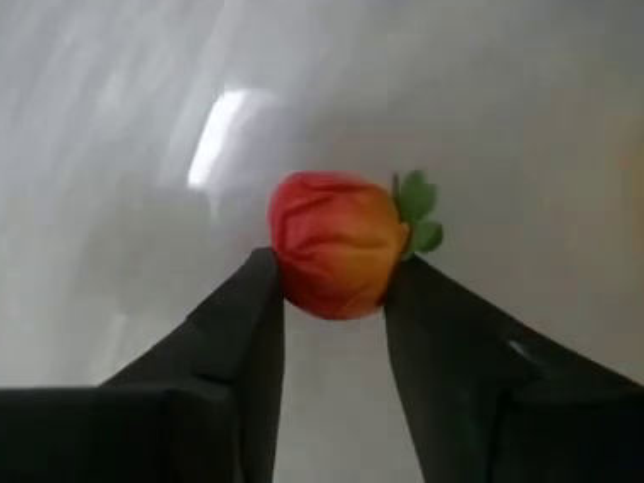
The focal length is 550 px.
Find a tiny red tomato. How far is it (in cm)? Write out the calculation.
Pixel: (333, 244)
Opposite edges: (356, 178), (358, 318)
Size in the image = √((358 - 356)² + (318 - 178)²) = 140 px
True size ≈ 2.7 cm
Depth = focal length · true size / size in the image = 550 · 2.7 / 140 = 10.6 cm
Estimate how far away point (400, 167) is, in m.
0.15
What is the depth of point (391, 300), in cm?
9.7
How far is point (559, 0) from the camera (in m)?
0.15
